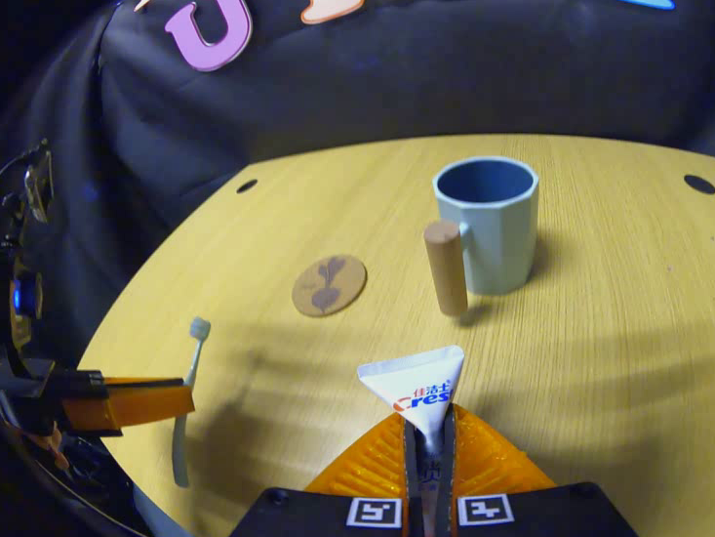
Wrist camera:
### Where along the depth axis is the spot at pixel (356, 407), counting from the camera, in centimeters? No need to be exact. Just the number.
22

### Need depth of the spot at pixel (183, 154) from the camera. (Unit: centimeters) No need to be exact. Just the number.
65

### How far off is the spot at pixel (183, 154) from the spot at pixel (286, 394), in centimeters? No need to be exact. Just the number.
71

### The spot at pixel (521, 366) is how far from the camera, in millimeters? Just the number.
191

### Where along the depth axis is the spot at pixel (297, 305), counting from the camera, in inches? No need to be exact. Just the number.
12

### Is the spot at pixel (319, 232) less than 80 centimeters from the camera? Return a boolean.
true

